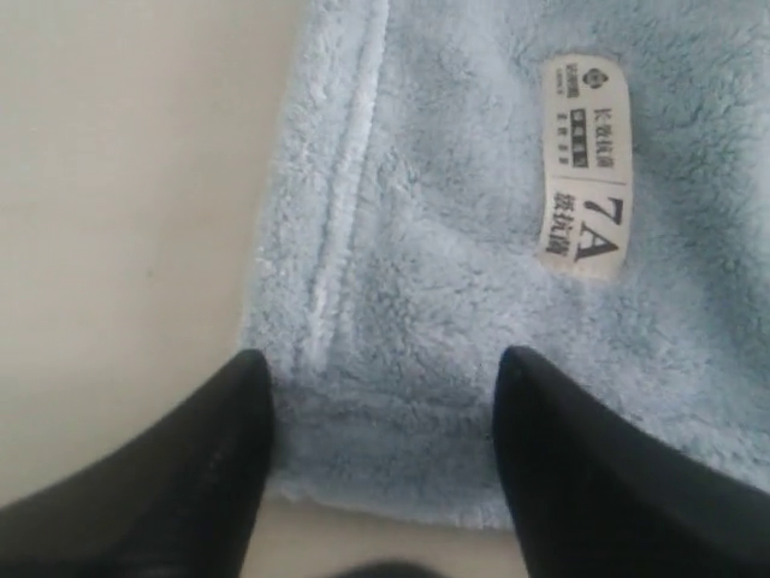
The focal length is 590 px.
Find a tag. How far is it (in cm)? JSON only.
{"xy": [584, 169], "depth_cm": 14.2}
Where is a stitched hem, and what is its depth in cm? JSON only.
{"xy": [349, 181], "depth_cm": 13.8}
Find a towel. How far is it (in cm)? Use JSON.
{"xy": [456, 301], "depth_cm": 13.0}
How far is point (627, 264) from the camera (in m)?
0.14
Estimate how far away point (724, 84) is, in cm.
14.3
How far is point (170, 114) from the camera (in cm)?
14.2
